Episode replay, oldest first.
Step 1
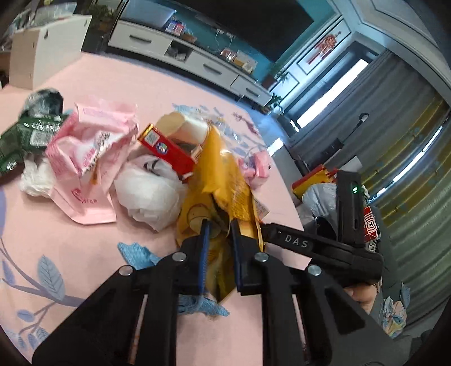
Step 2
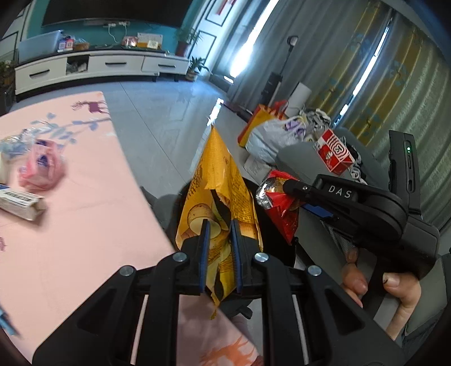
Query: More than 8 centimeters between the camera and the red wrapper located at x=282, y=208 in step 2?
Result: Yes
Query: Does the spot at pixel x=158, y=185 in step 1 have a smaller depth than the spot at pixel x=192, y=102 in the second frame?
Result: Yes
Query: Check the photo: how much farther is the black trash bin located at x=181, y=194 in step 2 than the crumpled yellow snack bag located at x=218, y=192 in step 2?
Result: Approximately 14.3 centimeters
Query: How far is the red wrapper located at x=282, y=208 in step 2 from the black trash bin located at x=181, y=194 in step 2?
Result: Approximately 14.1 centimeters
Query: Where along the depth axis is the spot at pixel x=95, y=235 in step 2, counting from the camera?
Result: Approximately 16.5 centimeters
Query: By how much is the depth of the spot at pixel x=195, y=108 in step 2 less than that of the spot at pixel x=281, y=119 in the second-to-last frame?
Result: 116.5 centimeters
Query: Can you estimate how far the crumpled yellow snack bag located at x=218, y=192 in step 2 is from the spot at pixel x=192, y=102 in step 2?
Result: Approximately 175.6 centimeters
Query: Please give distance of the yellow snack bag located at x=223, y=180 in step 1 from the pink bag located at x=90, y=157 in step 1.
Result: Approximately 11.2 centimeters
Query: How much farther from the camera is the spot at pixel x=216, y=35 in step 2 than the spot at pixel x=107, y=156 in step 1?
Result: 173.2 centimeters
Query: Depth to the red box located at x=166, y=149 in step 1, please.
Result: Approximately 18.4 centimeters
